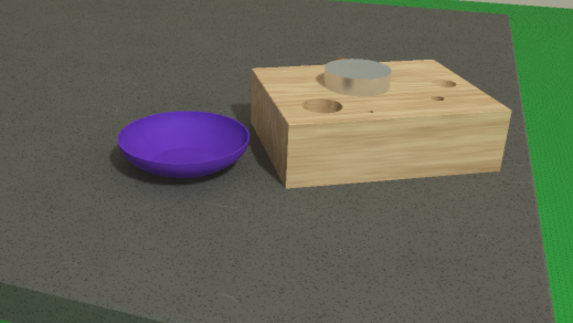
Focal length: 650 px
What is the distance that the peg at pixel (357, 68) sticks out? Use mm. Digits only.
13
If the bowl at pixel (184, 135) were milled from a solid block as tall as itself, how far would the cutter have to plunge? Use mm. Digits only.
21
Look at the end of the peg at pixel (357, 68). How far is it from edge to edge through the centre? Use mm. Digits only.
49
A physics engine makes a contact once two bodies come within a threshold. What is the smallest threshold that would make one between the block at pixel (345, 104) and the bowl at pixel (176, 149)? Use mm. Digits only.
17
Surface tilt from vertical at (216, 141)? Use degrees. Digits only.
58
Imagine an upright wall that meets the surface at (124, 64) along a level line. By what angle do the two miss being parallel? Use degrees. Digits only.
90
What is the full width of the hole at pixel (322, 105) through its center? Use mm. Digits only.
28
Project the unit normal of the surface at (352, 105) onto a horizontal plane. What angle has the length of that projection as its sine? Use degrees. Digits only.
0
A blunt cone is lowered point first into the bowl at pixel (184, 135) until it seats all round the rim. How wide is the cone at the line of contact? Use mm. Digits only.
90
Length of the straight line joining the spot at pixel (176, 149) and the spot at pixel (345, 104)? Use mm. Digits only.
129
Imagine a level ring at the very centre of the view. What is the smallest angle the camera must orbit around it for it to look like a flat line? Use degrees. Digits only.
26
